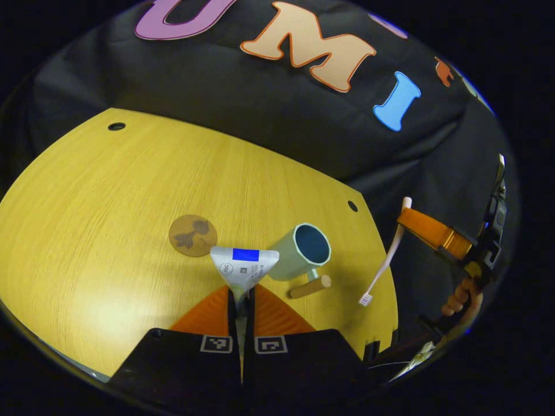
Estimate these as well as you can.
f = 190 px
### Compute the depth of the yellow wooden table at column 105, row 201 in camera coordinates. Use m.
Close to 0.211 metres.

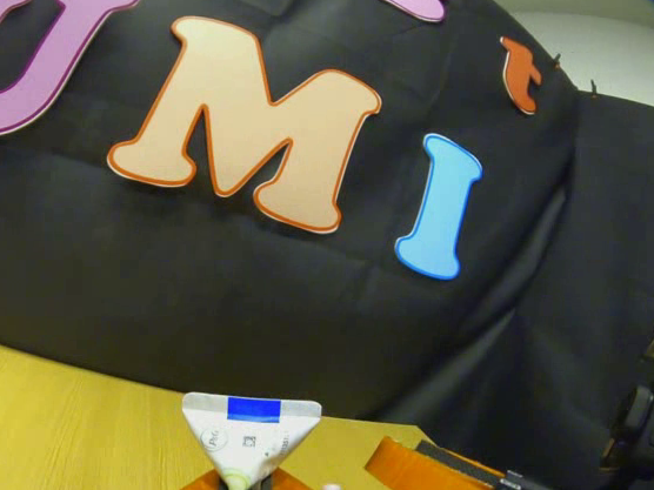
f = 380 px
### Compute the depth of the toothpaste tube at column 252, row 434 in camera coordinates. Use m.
Close to 0.109 metres.

